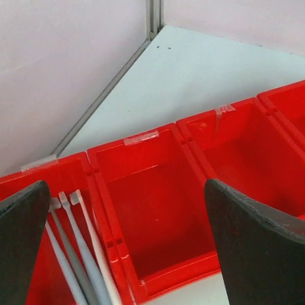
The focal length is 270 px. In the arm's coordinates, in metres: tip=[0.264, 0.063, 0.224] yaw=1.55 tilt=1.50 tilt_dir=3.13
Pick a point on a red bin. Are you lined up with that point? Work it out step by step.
Red bin: pixel (238, 146)
Going straight down, the gripper lands at: (145, 277)
Gap right in the image ≈ 0.148 m
Gap up in the image ≈ 0.181 m
Image right, in the arm's axes = (cos(yaw), sin(yaw)) = (cos(1.55), sin(1.55)) = (0.021, 1.000)
Image up, in the arm's axes = (-sin(yaw), cos(yaw)) = (-1.000, 0.021)
Move = gap right * image right + gap up * image up = 0.148 * (0.021, 1.000) + 0.181 * (-1.000, 0.021) = (-0.178, 0.152) m
Target = tip + move = (0.264, 0.063) + (-0.178, 0.152) = (0.086, 0.215) m
Distance to move = sqrt((-0.178)^2 + 0.152^2) = 0.234 m
Lined up (within 0.02 m)? 0.234 >= 0.02, so no
